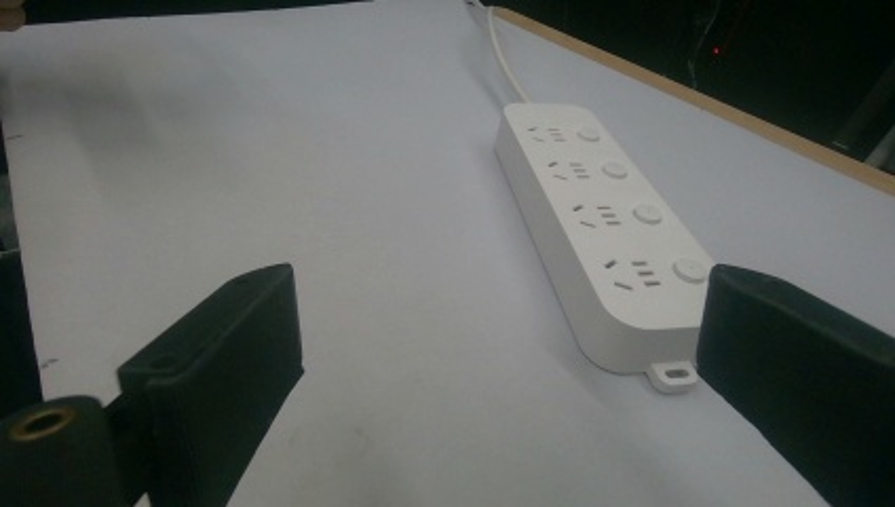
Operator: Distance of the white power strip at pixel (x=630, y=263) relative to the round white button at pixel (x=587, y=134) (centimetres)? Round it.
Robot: 12
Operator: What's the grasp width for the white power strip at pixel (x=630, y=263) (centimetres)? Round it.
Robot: 7
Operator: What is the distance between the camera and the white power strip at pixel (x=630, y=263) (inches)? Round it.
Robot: 8
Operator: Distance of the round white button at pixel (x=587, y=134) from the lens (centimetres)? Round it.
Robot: 30
